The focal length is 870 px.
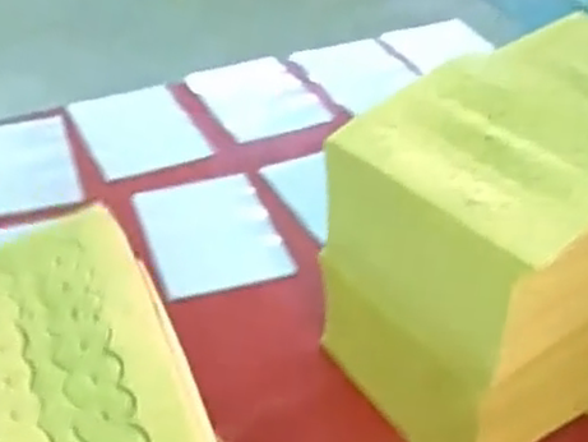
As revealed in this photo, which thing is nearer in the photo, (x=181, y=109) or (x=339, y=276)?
(x=339, y=276)

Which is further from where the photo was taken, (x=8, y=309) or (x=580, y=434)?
(x=580, y=434)

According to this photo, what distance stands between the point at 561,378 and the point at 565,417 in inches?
1.83

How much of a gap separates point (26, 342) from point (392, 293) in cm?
26.2

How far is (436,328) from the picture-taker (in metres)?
0.516

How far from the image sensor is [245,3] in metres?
2.767

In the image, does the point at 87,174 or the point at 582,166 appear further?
the point at 87,174

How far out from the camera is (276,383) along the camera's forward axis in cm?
63.2

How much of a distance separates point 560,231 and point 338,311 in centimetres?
21.2

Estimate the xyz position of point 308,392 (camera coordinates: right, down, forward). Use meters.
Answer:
(0.010, 0.125, 0.629)

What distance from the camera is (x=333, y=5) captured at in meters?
2.678

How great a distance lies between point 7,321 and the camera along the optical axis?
1.138 ft

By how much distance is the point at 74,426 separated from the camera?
302 millimetres

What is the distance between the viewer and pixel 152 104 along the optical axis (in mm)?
920

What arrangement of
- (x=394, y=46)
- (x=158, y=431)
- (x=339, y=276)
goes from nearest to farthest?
(x=158, y=431)
(x=339, y=276)
(x=394, y=46)

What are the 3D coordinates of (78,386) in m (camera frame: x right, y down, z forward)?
(-0.078, 0.060, 0.313)

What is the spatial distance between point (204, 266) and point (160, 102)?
26.1 centimetres

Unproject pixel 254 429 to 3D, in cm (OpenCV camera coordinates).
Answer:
(-2.7, 14.1, 58.3)

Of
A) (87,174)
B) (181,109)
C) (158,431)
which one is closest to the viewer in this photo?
(158,431)

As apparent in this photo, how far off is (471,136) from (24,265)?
273 mm

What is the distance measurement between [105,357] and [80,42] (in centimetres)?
252.1

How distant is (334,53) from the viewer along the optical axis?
3.338ft

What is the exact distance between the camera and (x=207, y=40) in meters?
2.734
